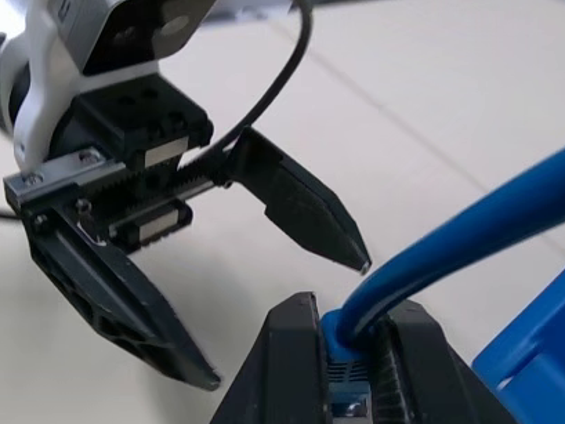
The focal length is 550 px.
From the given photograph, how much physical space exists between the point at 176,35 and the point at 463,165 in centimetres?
30.7

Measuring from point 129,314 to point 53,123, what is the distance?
2.91 inches

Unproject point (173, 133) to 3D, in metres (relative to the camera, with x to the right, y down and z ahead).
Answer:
(-0.037, -0.026, 0.189)

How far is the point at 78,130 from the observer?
0.18 meters

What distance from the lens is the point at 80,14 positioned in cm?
15.2

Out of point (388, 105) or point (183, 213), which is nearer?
point (183, 213)

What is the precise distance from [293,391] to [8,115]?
19.5 cm

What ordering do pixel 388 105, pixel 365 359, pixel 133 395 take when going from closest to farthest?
1. pixel 365 359
2. pixel 133 395
3. pixel 388 105

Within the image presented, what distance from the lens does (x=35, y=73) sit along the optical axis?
171 mm

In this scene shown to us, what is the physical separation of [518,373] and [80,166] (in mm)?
174

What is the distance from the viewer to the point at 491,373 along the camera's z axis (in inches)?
7.67

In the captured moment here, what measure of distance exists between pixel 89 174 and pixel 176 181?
4.3cm

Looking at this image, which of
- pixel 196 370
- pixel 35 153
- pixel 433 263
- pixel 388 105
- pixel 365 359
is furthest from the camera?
pixel 388 105

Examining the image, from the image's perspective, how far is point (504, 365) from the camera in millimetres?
194

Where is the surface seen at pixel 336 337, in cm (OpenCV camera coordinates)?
(0.8, 2.0, 8.3)

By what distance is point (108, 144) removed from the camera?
7.04 inches

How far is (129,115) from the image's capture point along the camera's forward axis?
7.26 inches

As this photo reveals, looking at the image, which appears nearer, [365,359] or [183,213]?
[365,359]

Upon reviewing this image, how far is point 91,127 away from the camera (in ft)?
0.59

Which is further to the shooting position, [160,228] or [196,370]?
[160,228]

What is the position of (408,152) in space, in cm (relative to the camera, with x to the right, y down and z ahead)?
(10.2, -4.7, 44.9)

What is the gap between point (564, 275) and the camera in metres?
0.20
